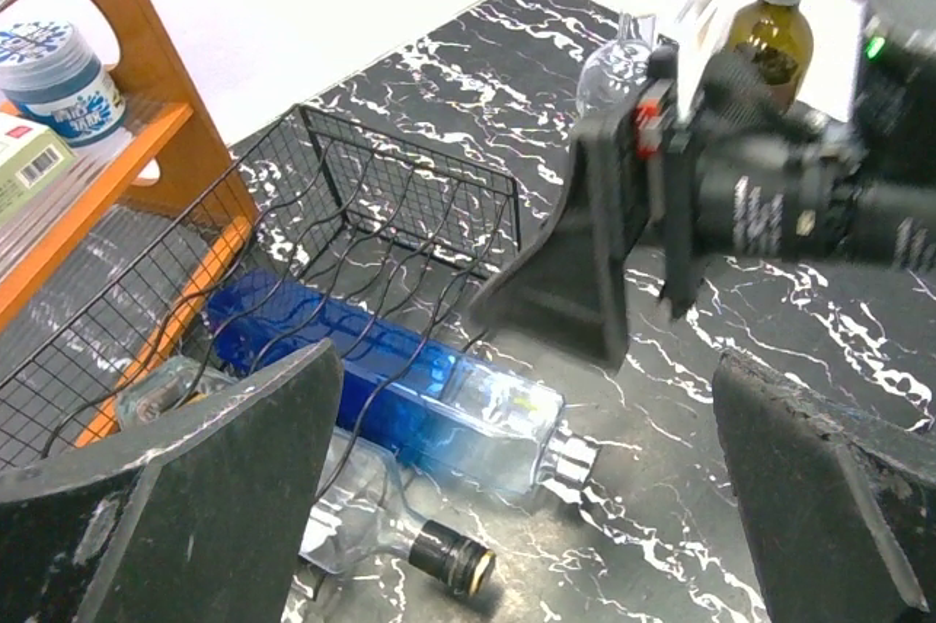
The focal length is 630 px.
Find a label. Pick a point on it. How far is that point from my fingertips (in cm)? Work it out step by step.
Where the fingertips would meet: at (521, 355), depth ~ 14.9 cm
Label: at (82, 117), depth ~ 45.1 cm
Ahead = object depth - fingertip depth = 45.1 - 14.9 = 30.2 cm
Right of the fingertips ~ -32.4 cm
Down from the fingertips ~ -13.6 cm
Straight-line distance = sqrt(ahead**2 + right**2 + down**2) = sqrt(30.2**2 + (-32.4)**2 + (-13.6)**2) = 46.3 cm
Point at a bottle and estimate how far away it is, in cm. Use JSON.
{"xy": [772, 32], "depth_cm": 45.9}
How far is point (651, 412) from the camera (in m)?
0.50
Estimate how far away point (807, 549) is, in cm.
9.6
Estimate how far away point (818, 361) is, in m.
0.53
